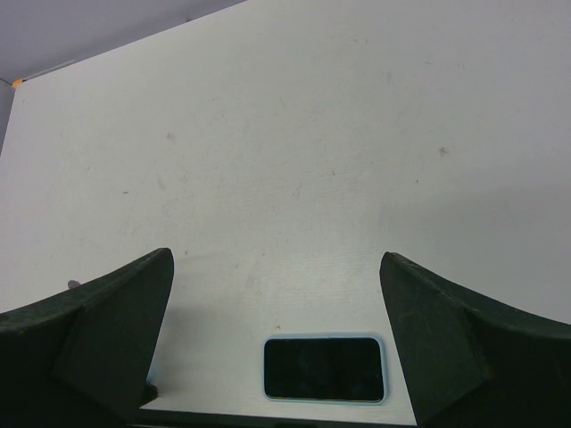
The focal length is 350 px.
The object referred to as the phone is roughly 15 centimetres long.
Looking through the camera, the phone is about 42 centimetres away.
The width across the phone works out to 7 centimetres.
